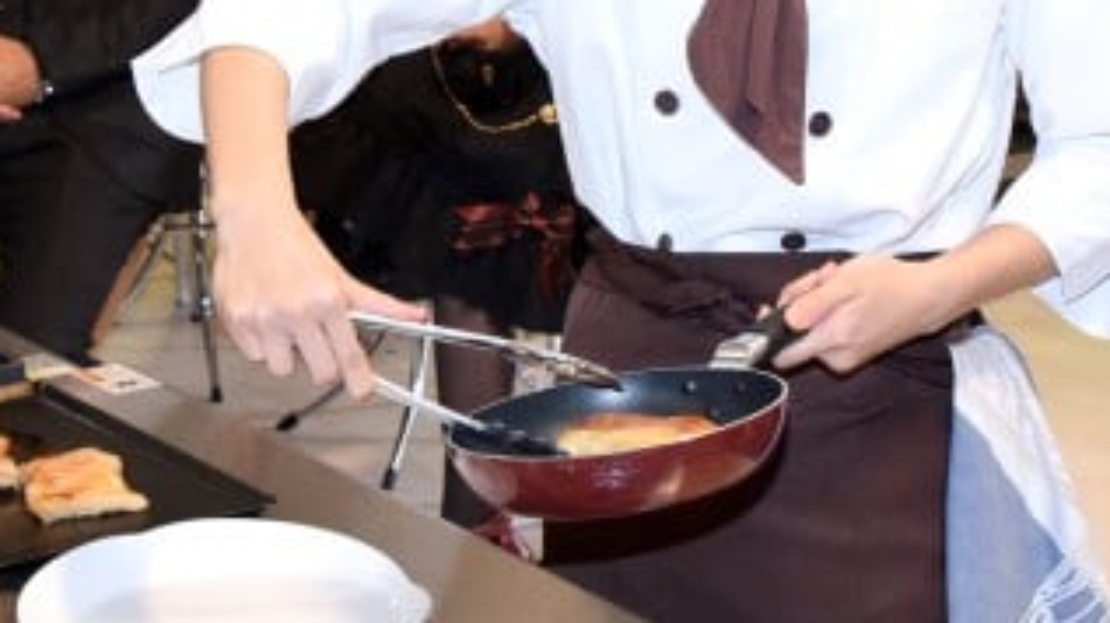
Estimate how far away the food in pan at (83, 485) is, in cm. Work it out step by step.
Edges: (26, 508), (143, 494)
Actual size ≈ 7.3 cm
Size in pixels = √((143 - 26)² + (508 - 494)²) = 118 px
Focal length ≈ 2930 px
Distance from the camera = focal length × actual size / size in pixels = 2930 × 7.3 / 118 = 181.3 cm
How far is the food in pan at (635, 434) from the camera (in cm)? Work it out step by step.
Edges: (554, 442), (712, 423)
Actual size ≈ 9.3 cm
Size in pixels = √((712 - 554)² + (442 - 423)²) = 159 px
Distance from the camera = focal length × actual size / size in pixels = 2930 × 9.3 / 159 = 171.4 cm
